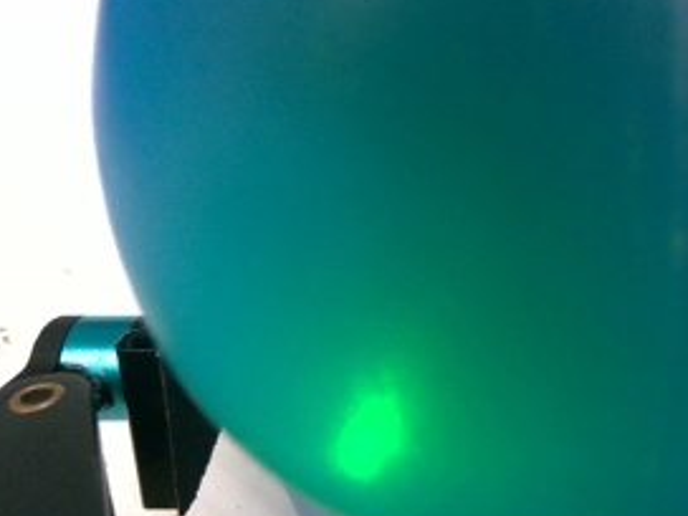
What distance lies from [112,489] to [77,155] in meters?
0.145

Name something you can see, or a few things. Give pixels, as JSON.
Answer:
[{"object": "bottle", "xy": [502, 231]}]

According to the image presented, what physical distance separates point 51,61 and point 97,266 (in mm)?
133

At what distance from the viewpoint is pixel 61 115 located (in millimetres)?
256

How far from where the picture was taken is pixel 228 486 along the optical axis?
17.0 centimetres

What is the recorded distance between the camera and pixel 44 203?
0.228 meters

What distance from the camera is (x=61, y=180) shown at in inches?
9.25

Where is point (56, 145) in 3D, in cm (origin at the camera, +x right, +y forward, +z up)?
(-12.8, 24.6, 5.0)

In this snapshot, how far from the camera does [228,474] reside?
0.565 ft

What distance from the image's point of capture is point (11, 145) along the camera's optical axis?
0.808 ft

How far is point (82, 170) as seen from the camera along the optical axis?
238 millimetres

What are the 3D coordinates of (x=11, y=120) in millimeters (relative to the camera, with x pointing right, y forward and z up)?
(-155, 255, 64)

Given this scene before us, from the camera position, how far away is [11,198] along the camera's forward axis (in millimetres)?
230
